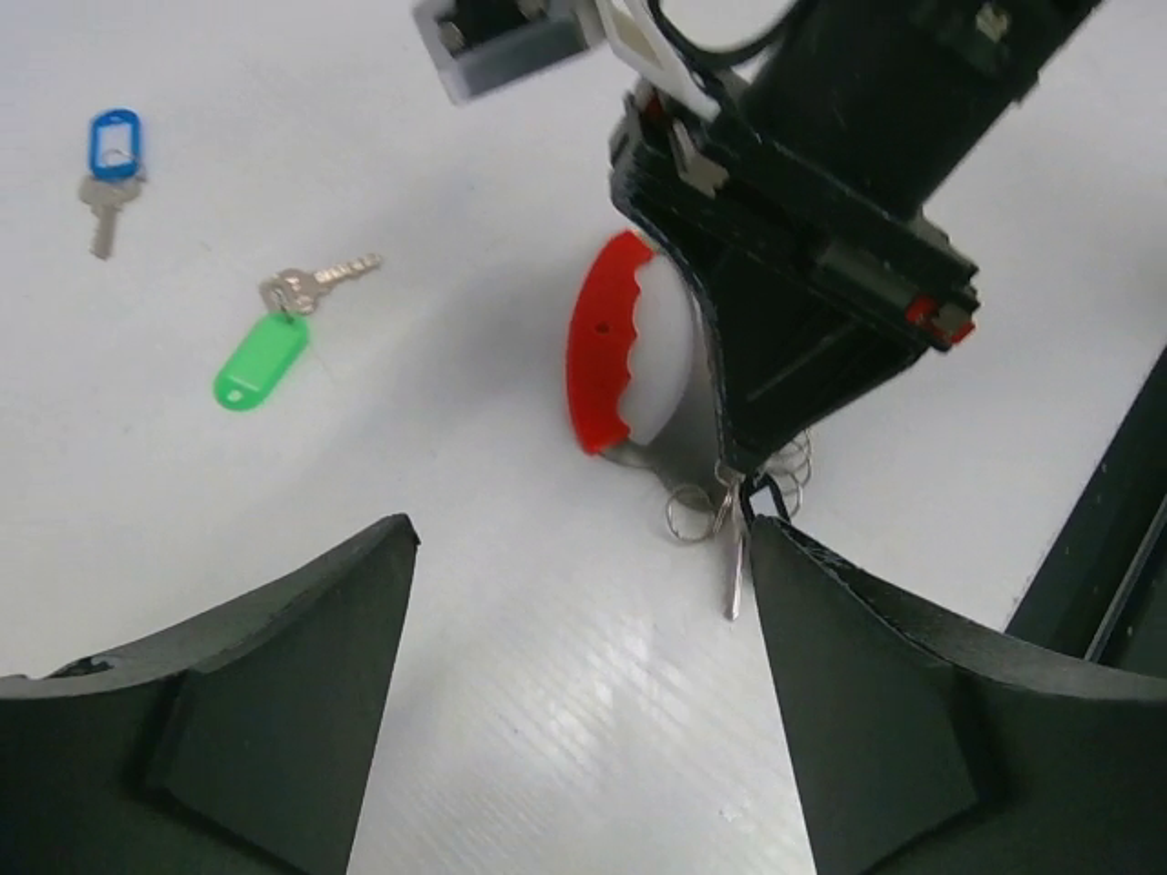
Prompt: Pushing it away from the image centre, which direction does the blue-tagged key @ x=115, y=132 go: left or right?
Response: left

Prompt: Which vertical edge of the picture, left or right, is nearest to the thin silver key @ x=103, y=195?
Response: left

